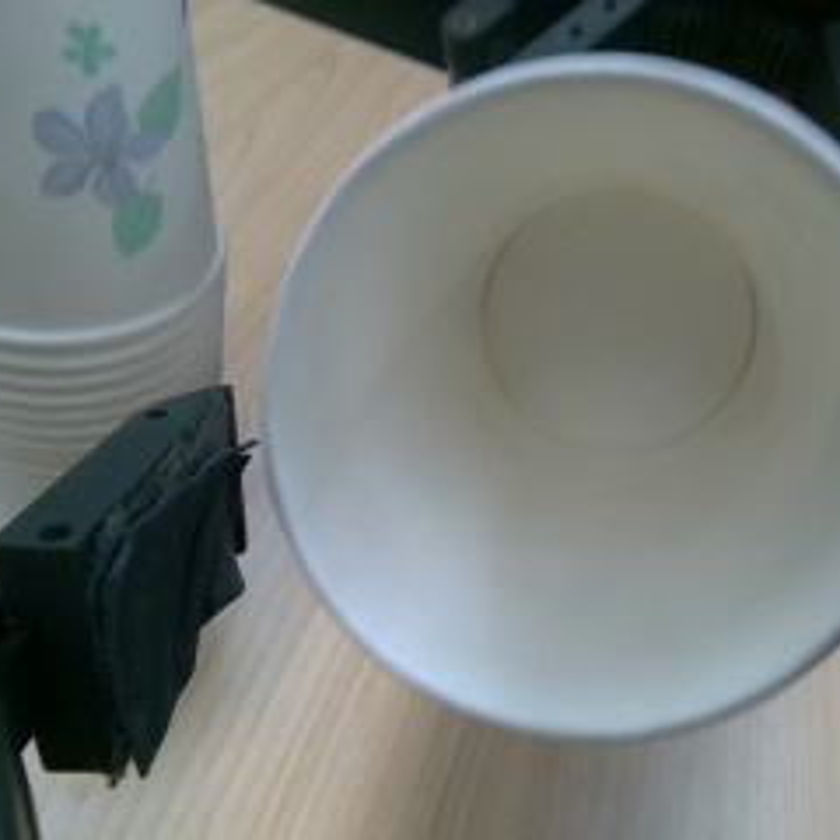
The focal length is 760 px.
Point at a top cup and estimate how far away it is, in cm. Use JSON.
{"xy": [26, 99], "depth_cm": 12.8}
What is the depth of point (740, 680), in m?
0.093
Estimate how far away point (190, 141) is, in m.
0.155
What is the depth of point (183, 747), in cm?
20.4
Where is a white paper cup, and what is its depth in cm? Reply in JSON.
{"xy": [603, 411], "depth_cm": 14.3}
